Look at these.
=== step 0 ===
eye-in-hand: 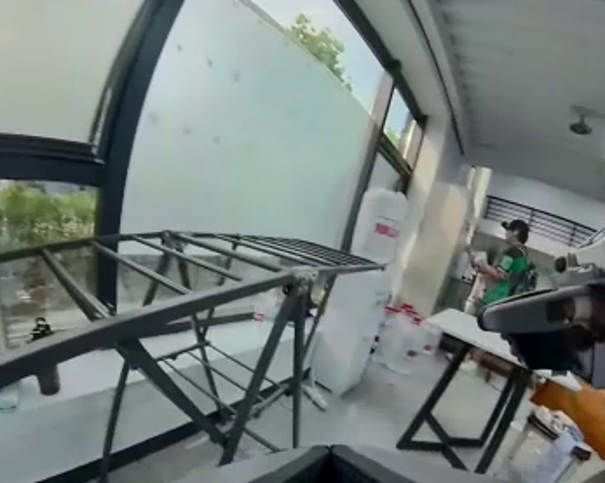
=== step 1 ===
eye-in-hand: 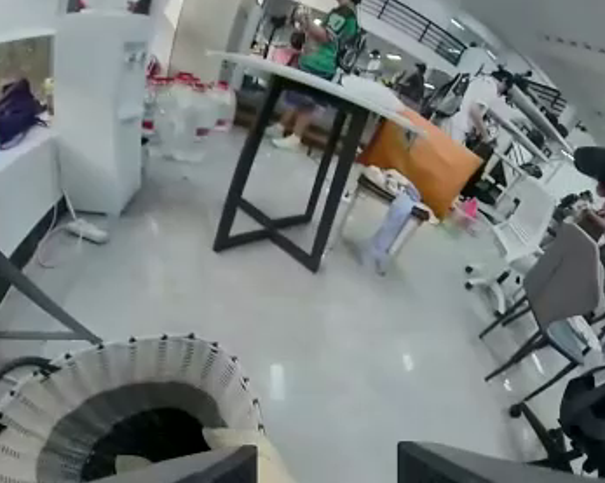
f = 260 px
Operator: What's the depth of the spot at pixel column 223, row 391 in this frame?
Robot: The estimated depth of the spot at pixel column 223, row 391 from the camera is 1.3 feet.
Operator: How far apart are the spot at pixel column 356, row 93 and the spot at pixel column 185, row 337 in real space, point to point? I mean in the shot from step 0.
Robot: Between the spot at pixel column 356, row 93 and the spot at pixel column 185, row 337, the distance is 6.4 feet.
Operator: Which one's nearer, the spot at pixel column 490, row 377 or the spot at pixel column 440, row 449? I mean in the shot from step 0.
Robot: Between the spot at pixel column 440, row 449 and the spot at pixel column 490, row 377, the nearer to the camera turns out to be the spot at pixel column 440, row 449.
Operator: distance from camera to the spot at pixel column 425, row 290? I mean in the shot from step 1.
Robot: In camera coordinates, the spot at pixel column 425, row 290 has a depth of 4.8 feet.
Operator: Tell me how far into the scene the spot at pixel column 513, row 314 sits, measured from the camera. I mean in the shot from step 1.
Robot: The z-distance from the camera to the spot at pixel column 513, row 314 is 4.7 feet.
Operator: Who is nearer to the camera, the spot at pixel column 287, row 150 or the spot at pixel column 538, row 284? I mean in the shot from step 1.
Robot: Of the spot at pixel column 287, row 150 and the spot at pixel column 538, row 284, the shallower in depth is the spot at pixel column 538, row 284.
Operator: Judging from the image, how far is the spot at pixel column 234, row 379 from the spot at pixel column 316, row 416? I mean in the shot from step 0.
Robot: Straight-line distance, the spot at pixel column 234, row 379 to the spot at pixel column 316, row 416: 1.8 feet.
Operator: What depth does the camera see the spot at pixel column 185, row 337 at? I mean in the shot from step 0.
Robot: The camera is separated from the spot at pixel column 185, row 337 by 3.7 feet.
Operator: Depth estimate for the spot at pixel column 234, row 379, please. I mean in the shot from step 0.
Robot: The camera's distance to the spot at pixel column 234, row 379 comes out to 3.6 feet.
